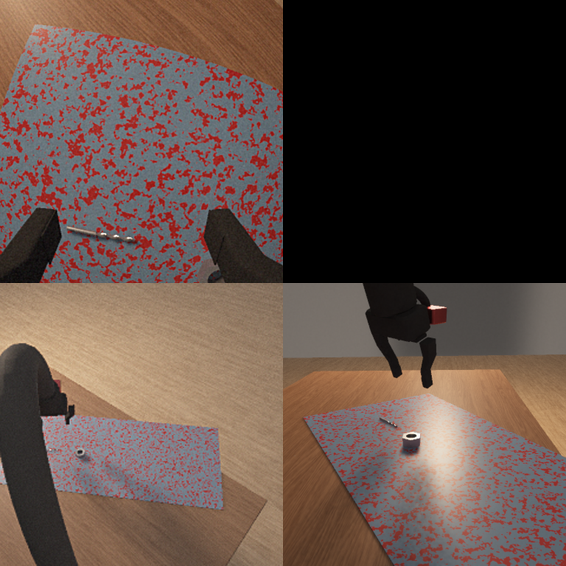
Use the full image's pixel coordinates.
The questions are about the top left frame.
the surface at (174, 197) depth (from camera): 16.4 cm
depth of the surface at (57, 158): 17.1 cm
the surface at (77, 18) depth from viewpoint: 17.9 cm
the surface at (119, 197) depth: 16.6 cm
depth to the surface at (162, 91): 16.9 cm
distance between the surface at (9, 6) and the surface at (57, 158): 17.6 cm
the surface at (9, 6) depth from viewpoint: 18.5 cm
